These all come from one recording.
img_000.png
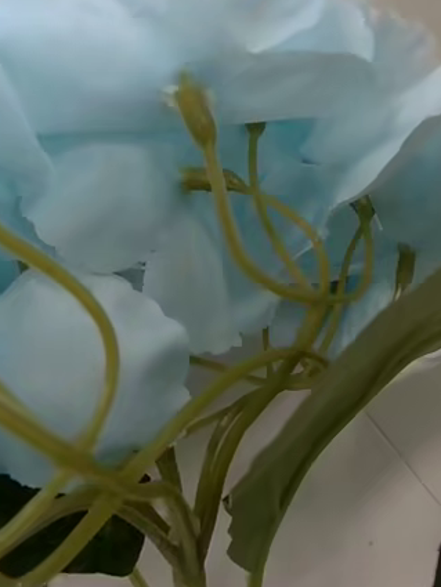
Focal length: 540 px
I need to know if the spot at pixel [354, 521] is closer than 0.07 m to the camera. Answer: no
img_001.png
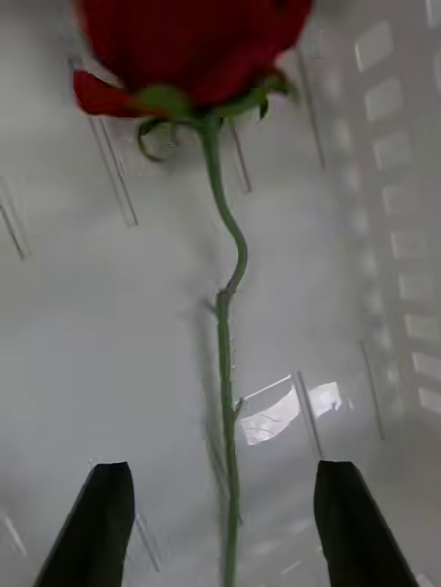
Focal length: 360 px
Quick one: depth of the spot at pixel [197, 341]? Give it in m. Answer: Close to 0.187 m.
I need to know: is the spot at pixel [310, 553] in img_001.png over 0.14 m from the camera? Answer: yes
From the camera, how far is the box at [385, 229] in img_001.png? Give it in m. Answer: Roughly 0.203 m from the viewpoint.
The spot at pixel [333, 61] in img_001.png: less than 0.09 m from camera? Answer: no
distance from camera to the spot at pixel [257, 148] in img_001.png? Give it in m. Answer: 0.186 m, roughly.
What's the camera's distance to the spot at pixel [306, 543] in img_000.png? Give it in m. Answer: The spot at pixel [306, 543] in img_000.png sits about 0.131 m away.
